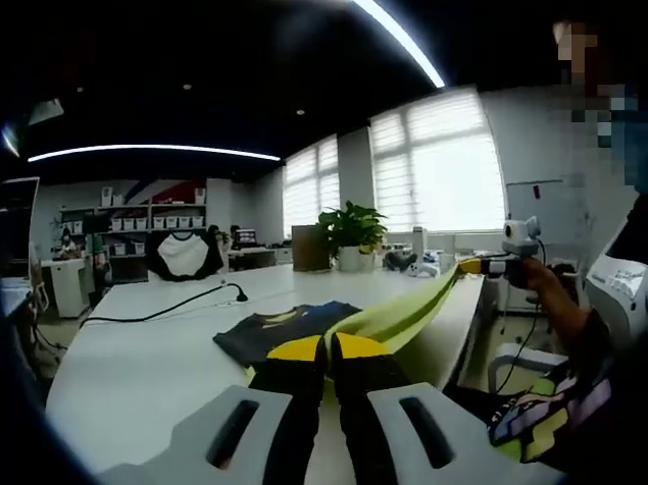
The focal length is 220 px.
How much farther the dark folded garment @ (278,329) is than the surface at (279,415) from the camera: 36 centimetres.
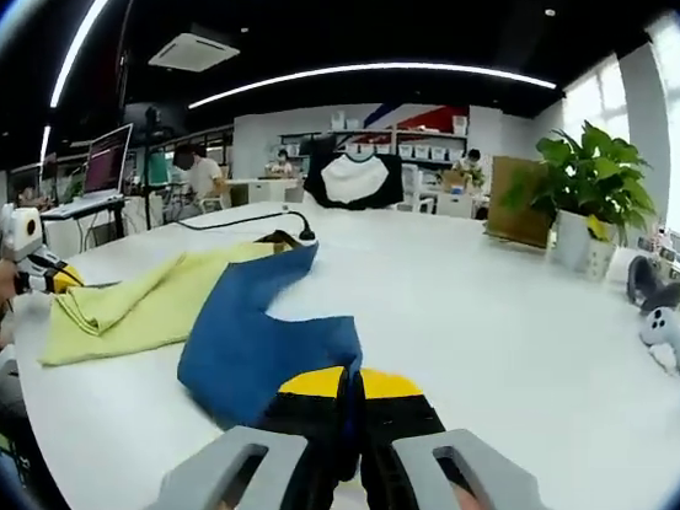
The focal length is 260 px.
How much farther the surface at (314,197) is than the surface at (491,219) from the camera: 49 centimetres.
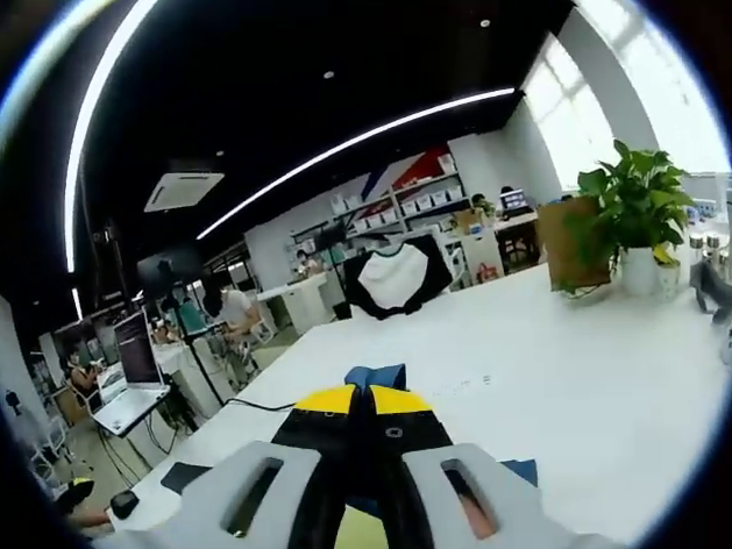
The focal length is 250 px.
How much farther the surface at (467,133) is than the surface at (285,410) from the camera: 366 centimetres.
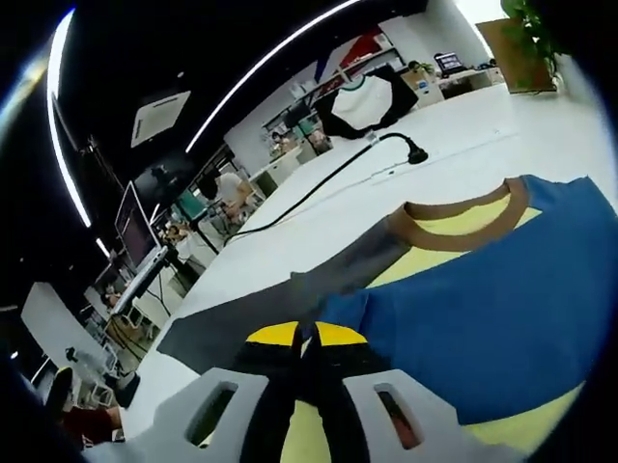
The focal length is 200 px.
How much farther the surface at (280,163) is than the brown collar @ (454,217) from the camera: 308 centimetres.
